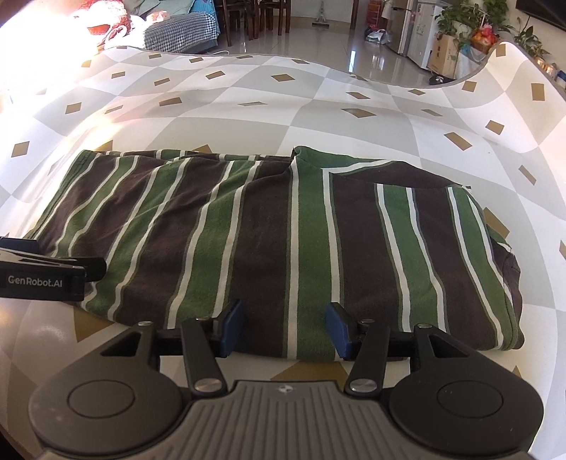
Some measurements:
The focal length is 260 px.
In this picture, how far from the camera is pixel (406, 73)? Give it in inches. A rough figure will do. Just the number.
68

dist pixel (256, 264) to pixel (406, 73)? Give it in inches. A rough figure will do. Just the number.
95

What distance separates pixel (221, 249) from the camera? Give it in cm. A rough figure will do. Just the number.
19

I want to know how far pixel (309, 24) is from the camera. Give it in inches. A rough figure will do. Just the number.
124

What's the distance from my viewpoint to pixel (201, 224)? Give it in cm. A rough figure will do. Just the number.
21

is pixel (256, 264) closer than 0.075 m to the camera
no

